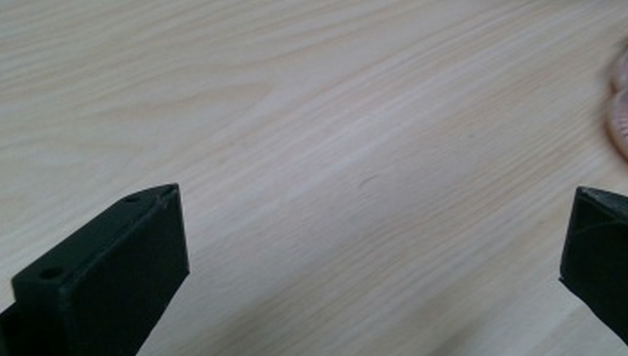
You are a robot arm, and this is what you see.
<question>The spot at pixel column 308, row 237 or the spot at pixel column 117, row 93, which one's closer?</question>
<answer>The spot at pixel column 308, row 237</answer>
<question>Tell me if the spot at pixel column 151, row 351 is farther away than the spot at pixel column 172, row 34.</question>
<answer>No</answer>
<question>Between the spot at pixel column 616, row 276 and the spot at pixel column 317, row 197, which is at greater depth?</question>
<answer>The spot at pixel column 317, row 197</answer>
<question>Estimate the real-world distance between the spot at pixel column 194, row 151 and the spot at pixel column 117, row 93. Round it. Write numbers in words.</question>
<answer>Four centimetres</answer>
